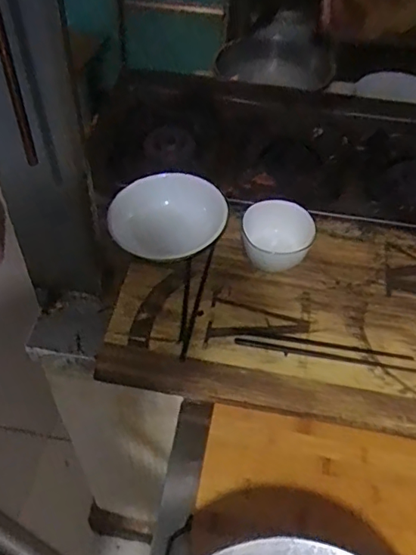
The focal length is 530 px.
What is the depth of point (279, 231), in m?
0.720
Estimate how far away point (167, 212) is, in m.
0.714
